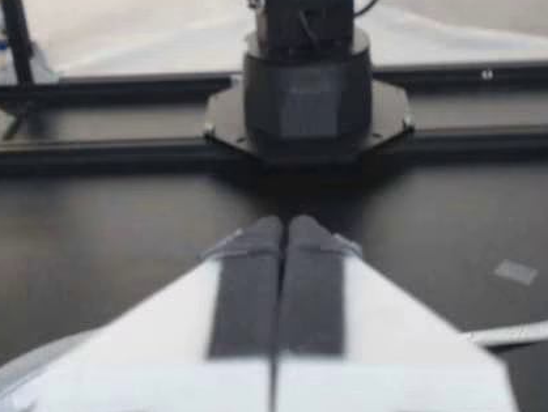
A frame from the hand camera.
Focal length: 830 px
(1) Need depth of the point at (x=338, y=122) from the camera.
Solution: 75.7 cm.
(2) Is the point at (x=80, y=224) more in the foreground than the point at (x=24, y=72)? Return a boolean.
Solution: True
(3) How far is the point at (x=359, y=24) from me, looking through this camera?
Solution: 109.9 cm.
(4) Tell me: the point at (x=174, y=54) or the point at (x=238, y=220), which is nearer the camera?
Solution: The point at (x=238, y=220).
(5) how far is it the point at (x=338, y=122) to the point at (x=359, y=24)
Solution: 38.2 cm.
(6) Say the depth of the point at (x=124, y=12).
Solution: 103.0 cm.
